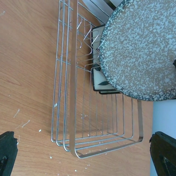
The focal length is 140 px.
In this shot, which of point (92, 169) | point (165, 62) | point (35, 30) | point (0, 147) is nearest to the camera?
point (0, 147)

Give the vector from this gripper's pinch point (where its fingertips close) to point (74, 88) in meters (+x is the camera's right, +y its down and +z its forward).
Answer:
(-0.022, -0.034, 0.168)

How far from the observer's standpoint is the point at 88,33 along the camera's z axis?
48.0 cm

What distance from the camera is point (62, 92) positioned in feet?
1.254

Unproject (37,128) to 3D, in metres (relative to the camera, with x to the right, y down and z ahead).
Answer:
(-0.113, 0.091, 0.314)

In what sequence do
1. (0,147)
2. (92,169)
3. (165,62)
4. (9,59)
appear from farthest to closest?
(92,169), (165,62), (9,59), (0,147)

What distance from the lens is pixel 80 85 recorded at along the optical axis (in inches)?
17.25

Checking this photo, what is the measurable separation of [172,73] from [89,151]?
1.011 feet

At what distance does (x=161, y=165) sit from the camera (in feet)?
0.272

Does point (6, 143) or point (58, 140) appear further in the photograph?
point (58, 140)

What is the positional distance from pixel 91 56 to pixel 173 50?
247 mm

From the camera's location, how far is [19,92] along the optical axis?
0.294 m

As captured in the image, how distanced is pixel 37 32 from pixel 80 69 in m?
0.162

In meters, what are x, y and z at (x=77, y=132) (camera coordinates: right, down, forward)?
(-0.030, 0.126, 0.405)

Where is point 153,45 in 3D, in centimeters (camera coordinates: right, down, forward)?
(14.8, -9.6, 32.9)

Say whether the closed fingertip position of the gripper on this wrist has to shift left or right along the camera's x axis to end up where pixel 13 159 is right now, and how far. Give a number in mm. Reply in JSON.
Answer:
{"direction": "left", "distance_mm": 45}

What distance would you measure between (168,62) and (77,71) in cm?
23.6

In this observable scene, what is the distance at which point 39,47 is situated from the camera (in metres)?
0.343

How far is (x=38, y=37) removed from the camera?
13.56 inches

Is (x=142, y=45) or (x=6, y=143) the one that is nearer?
(x=6, y=143)

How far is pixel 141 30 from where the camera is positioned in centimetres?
34.9

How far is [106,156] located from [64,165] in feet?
0.615

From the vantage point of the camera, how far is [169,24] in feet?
1.023

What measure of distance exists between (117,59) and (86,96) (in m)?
0.148

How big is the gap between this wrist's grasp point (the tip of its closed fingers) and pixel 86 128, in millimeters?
350

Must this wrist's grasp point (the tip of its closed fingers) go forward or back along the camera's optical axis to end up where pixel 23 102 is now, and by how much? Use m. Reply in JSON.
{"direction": "forward", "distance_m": 0.202}
